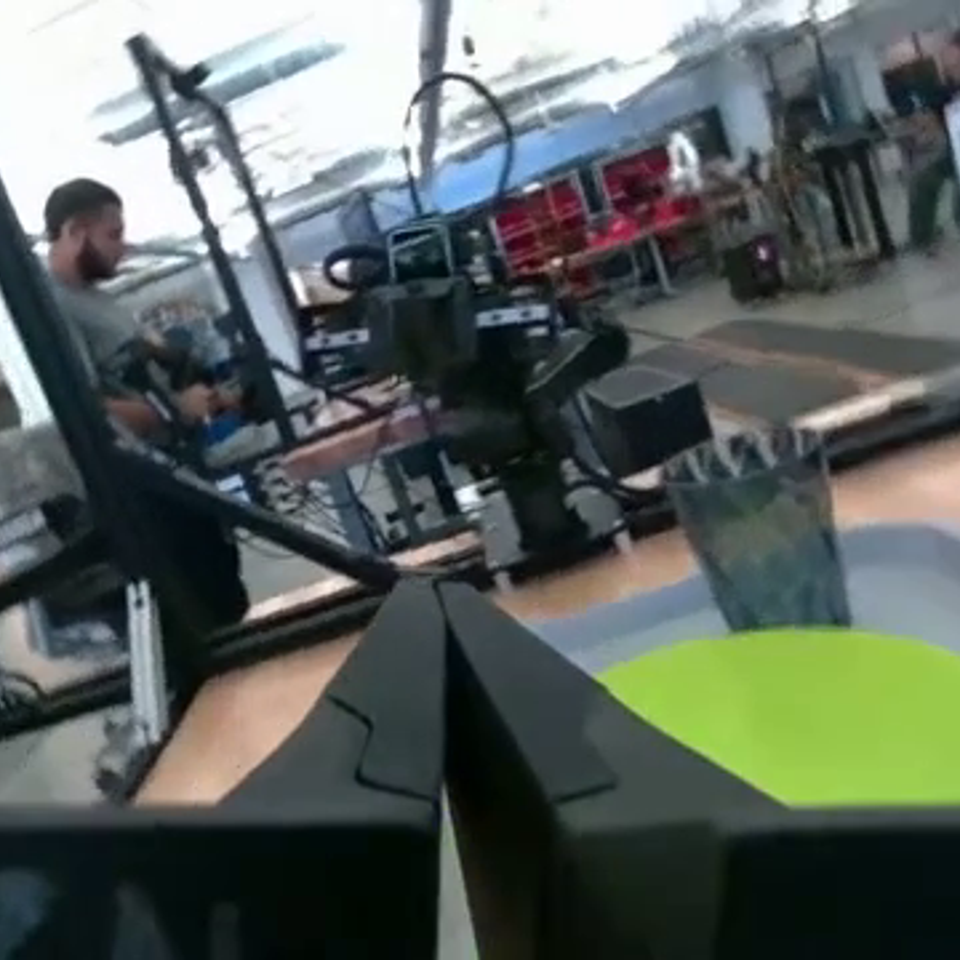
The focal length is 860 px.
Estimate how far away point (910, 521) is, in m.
0.54
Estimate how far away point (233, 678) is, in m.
0.81
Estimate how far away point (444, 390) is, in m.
0.72
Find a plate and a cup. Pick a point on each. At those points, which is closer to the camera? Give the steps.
Plate: pixel (841, 718), depth ≈ 40.2 cm
Cup: pixel (761, 534), depth ≈ 48.1 cm
Comparison: 40.2 < 48.1
Closer: plate
